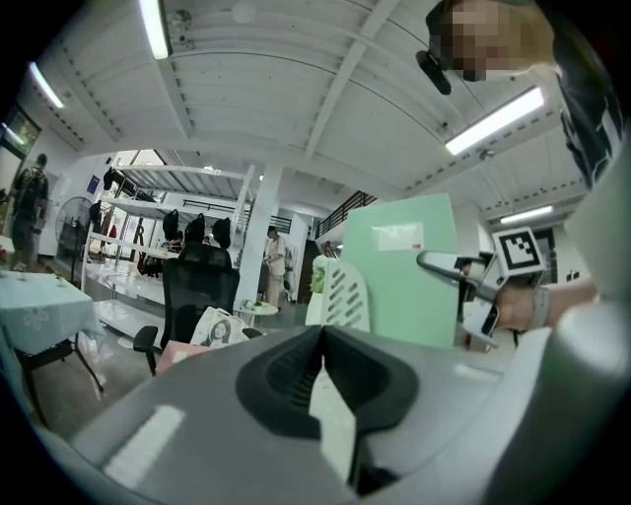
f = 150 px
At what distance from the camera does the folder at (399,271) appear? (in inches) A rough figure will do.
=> 10
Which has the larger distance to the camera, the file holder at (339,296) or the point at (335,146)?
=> point at (335,146)
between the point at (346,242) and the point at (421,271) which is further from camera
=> point at (346,242)
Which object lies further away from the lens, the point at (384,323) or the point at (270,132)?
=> point at (270,132)
